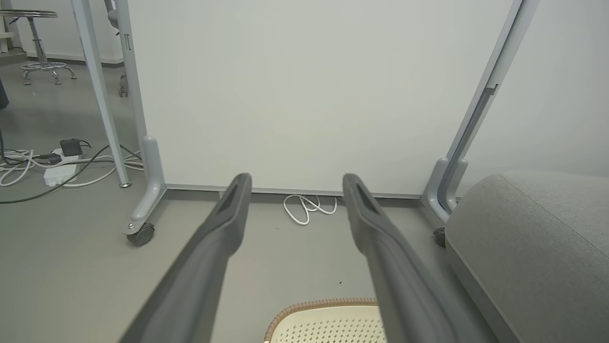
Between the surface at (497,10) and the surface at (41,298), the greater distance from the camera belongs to the surface at (497,10).
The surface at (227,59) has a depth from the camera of 0.59m.
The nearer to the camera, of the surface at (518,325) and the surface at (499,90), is the surface at (518,325).
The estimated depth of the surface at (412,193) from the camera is 0.89m.
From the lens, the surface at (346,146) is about 0.76m away.
